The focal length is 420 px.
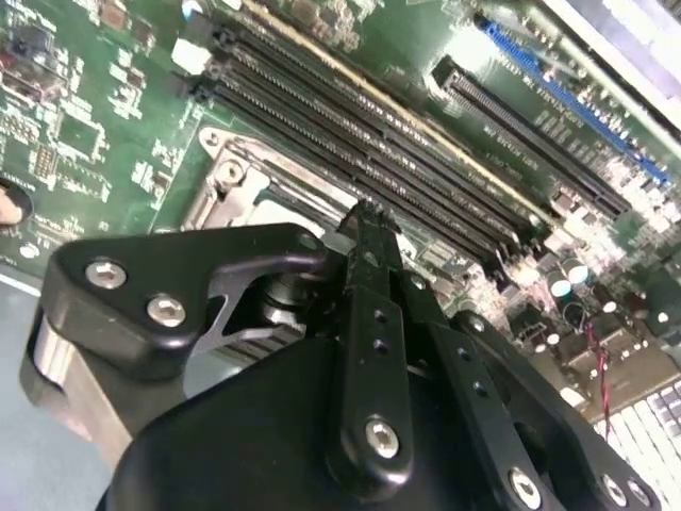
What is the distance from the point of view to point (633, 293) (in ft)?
0.636

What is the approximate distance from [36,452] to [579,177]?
0.233 meters

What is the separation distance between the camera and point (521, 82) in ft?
0.473

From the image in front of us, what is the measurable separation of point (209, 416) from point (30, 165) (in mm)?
169

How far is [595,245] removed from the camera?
0.594 feet

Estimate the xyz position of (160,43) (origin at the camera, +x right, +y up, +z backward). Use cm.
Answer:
(-6.1, 7.2, -14.3)

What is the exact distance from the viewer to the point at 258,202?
0.171 meters

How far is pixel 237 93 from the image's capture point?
0.150 m

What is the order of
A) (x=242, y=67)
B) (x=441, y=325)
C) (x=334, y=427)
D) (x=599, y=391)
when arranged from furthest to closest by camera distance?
(x=599, y=391) → (x=242, y=67) → (x=441, y=325) → (x=334, y=427)

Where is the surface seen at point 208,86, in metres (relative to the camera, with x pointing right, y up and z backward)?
(-0.044, 0.056, -0.142)

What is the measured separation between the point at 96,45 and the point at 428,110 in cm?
11.8

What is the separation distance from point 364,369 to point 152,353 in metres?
0.035

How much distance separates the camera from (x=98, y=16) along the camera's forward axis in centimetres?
13.9

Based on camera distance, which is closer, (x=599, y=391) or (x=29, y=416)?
(x=29, y=416)

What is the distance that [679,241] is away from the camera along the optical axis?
0.177m

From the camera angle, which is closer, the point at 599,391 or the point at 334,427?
the point at 334,427

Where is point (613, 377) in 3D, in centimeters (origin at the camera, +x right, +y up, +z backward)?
(13.0, -5.8, -19.7)

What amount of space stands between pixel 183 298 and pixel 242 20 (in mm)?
102

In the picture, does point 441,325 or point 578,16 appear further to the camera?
point 441,325

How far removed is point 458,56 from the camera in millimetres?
140

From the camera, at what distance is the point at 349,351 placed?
7.7 centimetres

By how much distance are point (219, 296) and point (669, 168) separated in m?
0.169

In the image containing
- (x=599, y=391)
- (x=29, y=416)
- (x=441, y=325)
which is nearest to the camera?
(x=441, y=325)
